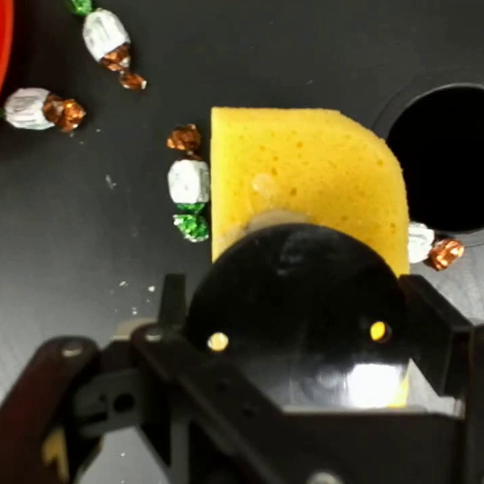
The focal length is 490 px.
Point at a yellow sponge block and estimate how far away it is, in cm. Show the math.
Position in the image: (301, 163)
Endpoints: (212, 185), (405, 194)
Apparent size = sqrt((405 - 212)^2 + (194 - 185)^2) = 193 px
Actual size ≈ 6.5 cm
Depth = focal length * actual size / apparent size = 490 * 6.5 / 193 = 16.5 cm
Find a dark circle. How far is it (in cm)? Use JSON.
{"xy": [460, 138], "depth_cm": 24.9}
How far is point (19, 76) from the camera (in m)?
0.267
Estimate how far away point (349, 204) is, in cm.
16.4
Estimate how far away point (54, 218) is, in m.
0.272
